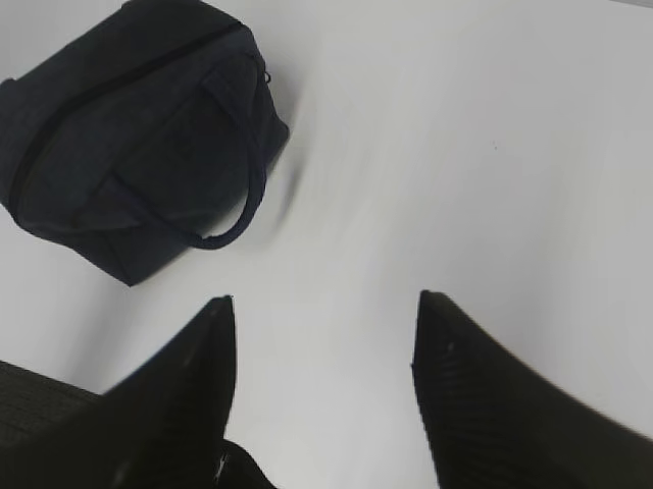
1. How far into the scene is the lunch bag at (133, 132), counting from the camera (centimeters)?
36.5 cm
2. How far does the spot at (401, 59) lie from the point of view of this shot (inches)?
23.0 in
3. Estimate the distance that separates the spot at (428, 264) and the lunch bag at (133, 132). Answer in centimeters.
29.5 cm
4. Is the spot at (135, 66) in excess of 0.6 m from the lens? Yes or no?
no
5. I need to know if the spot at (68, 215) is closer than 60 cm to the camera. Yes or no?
yes
